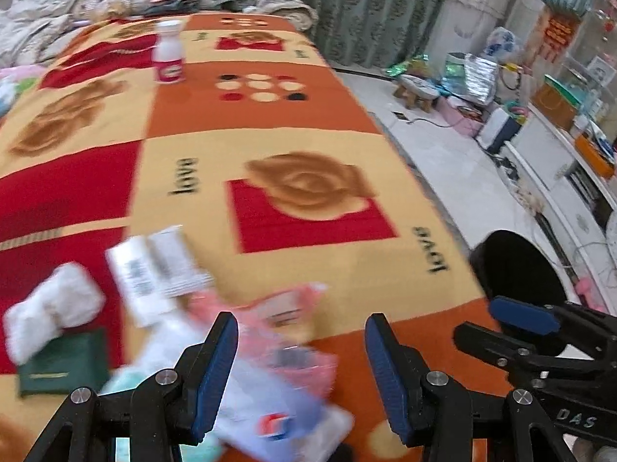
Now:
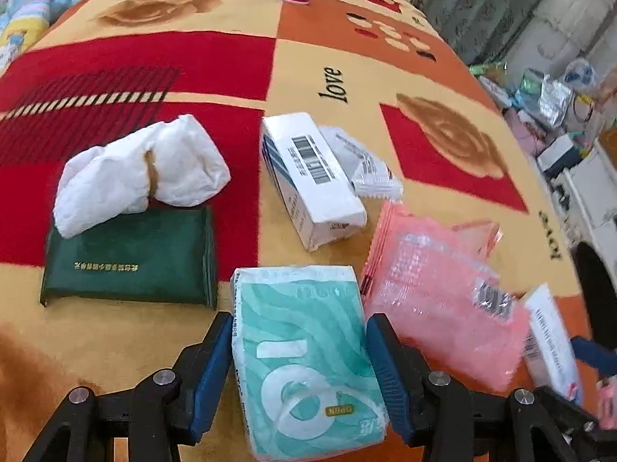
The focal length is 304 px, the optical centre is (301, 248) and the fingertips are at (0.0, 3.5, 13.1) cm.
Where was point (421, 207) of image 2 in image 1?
[247, 282]
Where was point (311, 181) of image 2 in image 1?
[140, 295]
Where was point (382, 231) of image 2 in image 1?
[194, 319]
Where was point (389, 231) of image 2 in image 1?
[198, 319]
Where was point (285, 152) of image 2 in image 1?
[124, 276]
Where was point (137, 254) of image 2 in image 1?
[64, 366]
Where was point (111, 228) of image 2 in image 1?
[46, 351]
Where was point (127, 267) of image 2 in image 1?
[61, 374]
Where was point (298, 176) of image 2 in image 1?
[131, 294]
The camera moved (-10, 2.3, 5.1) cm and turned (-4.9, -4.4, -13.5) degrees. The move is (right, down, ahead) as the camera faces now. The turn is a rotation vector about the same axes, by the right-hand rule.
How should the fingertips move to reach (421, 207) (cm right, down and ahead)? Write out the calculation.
Same point in image 1: (247, 282)
Lens distortion: small
Corrected for the turn = (247, 282) rotated by (4.9, 4.4, 13.5) degrees = (267, 245)
Parallax in x = 267 − 421 = -154 px
Pixels from centre = 267 − 301 = -34 px
Depth = (focal length × move right − pixels from centre × move ahead) / parallax = (304 × (-10) − (-34) × 5.1) / (-154) = (-3040 − (-173.4)) / (-154) = -2866.6 / (-154) = 18.6 cm
Right of the camera ≈ 7.9 cm
Down from the camera ≈ -2.7 cm
From the fingertips = (right, down, depth) − fingertips = (7.9, -2.7, 18.6) − (0.0, 3.5, 13.1) = (7.9, -6.2, 5.5) cm
Between the fingers? no
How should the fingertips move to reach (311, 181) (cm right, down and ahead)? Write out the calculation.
Same point in image 1: (140, 295)
Lens distortion: too large to triangulate
Estimated depth ≈ 13.8 cm
Right of the camera = (x − centre x) × depth / focal length = (311 − 301) × 13.8 / 304 = 0.5 cm
Down from the camera = (y − centre y) × depth / focal length = (181 − 248) × 13.8 / 304 = -3.0 cm
From the fingertips = (right, down, depth) − fingertips = (0.5, -3.0, 13.8) − (0.0, 3.5, 13.1) = (0.5, -6.5, 0.7) cm
Between the fingers? no
